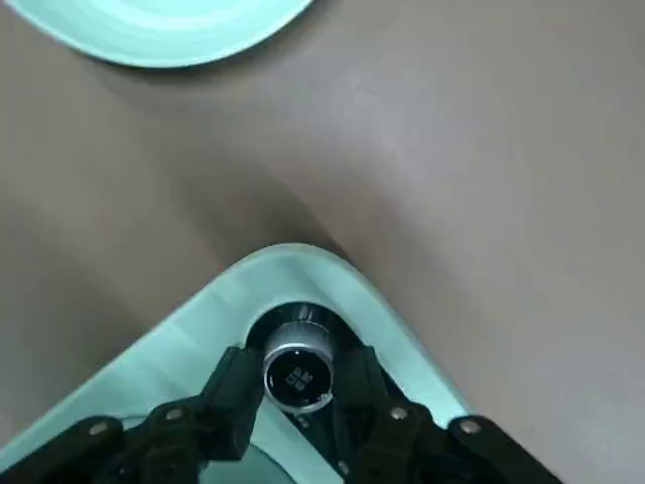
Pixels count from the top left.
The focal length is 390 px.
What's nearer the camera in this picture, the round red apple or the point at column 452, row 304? No round red apple in this image.
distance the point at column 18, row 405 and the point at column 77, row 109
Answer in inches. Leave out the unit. 7.6
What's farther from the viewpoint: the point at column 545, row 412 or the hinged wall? Not visible.
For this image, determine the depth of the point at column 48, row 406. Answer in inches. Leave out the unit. 9.8
